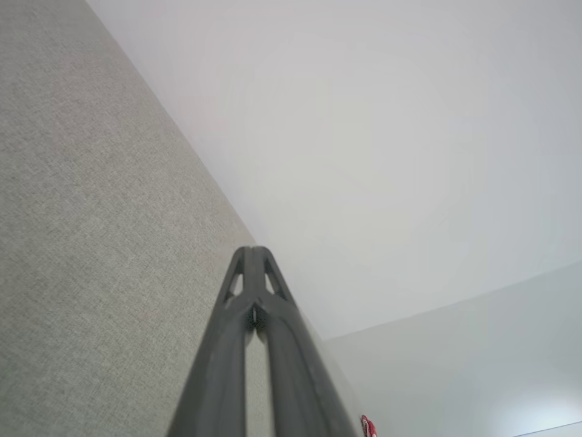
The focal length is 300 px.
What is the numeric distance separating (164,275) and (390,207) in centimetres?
52.8

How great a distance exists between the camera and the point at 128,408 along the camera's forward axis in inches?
6.57

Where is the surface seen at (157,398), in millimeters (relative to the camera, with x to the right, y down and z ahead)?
(-87, 119, 186)

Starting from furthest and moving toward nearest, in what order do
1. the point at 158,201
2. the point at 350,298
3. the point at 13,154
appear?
1. the point at 350,298
2. the point at 158,201
3. the point at 13,154

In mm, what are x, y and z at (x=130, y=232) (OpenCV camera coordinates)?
(-125, 11, 217)

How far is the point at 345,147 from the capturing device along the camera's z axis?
58.0 cm

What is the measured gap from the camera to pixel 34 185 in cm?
16.0

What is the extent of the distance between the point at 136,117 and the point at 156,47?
0.25 m

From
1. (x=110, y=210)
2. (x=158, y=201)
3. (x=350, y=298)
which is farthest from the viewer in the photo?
(x=350, y=298)

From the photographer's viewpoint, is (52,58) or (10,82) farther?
(52,58)

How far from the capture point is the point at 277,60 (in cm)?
49.2

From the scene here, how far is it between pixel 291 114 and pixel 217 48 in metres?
0.17

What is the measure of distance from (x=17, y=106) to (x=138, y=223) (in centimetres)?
11.6

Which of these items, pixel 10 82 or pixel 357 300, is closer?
pixel 10 82

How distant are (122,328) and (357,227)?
1.869 feet

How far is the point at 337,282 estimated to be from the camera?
0.78m

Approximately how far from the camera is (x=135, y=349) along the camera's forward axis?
0.601 ft

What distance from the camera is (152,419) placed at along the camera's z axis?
0.18 m

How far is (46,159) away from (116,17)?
0.41 metres

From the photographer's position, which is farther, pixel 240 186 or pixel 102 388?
pixel 240 186

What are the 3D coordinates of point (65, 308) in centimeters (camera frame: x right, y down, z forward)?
(-12.7, 5.2, 15.2)

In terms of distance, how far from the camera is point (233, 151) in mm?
574

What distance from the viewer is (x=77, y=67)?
247mm
